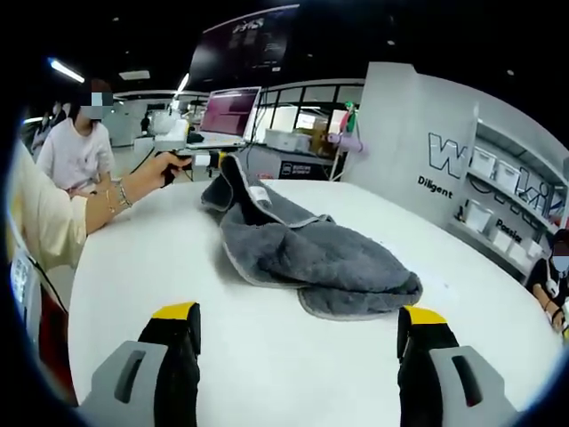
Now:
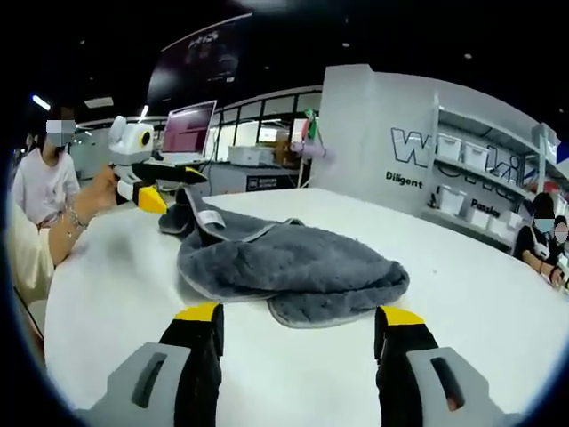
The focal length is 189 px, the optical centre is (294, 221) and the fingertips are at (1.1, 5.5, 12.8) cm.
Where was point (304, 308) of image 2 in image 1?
[329, 301]
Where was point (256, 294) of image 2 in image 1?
[289, 283]
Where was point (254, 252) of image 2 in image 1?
[293, 242]
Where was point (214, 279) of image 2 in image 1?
[255, 261]
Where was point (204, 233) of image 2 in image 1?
[255, 210]
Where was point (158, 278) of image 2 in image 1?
[196, 254]
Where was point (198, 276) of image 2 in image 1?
[241, 257]
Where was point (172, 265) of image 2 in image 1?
[212, 242]
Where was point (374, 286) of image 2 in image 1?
[391, 292]
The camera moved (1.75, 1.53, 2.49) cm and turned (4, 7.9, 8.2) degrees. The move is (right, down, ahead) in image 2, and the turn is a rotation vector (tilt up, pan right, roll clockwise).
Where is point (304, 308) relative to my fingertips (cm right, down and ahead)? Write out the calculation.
Same point in image 1: (329, 301)
Lens distortion: too large to triangulate
Depth ≈ 19.3 cm
Right of the camera ≈ 1.1 cm
Down from the camera ≈ 9.6 cm
Offset = (right, down, depth) - fingertips = (1.1, 9.6, 19.3) - (1.1, 5.5, 12.8) = (0.0, 4.1, 6.5) cm
Between the fingers? no
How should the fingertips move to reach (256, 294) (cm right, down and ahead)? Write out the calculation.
Same point in image 1: (289, 283)
Lens distortion: too large to triangulate
Depth ≈ 20.9 cm
Right of the camera ≈ -4.5 cm
Down from the camera ≈ 8.7 cm
Offset = (right, down, depth) - fingertips = (-4.5, 8.7, 20.9) - (1.1, 5.5, 12.8) = (-5.6, 3.2, 8.1) cm
Between the fingers? no
